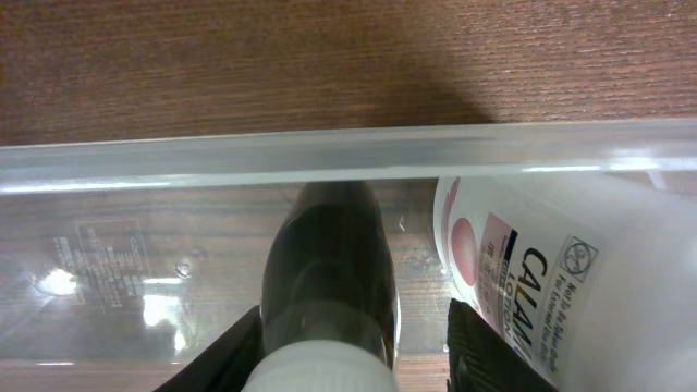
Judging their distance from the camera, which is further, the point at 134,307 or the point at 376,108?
the point at 134,307

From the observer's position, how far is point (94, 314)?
17.7cm

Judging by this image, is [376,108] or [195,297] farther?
[195,297]

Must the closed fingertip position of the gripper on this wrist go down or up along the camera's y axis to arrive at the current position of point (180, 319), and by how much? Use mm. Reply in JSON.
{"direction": "down", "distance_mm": 28}

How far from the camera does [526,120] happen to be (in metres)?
0.141

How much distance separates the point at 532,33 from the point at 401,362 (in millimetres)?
158

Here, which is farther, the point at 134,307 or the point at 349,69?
the point at 134,307

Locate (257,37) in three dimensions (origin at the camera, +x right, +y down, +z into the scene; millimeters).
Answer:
(-34, -61, 137)

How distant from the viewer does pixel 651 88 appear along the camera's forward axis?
0.135 m

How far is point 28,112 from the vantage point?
0.492 feet

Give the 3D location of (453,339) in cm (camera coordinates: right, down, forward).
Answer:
(2.8, 3.8, 9.2)

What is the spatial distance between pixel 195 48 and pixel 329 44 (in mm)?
53

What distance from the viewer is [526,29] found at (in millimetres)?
132

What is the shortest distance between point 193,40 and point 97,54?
41mm

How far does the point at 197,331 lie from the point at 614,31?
0.223m

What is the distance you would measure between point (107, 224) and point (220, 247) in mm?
54

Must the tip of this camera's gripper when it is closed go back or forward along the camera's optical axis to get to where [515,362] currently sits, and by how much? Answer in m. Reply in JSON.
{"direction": "back", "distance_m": 0.031}

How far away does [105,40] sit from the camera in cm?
14.0

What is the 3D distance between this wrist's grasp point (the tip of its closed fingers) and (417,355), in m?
0.099

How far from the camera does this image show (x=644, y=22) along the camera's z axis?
0.129 metres

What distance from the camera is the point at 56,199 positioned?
160 millimetres

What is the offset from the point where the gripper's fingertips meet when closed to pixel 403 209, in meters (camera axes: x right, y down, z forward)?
(0.025, -0.028, 0.059)

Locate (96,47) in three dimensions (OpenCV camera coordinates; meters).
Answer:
(-0.100, -0.059, 0.141)

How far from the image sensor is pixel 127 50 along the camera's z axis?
5.54 inches

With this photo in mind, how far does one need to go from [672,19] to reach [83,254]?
0.870 ft
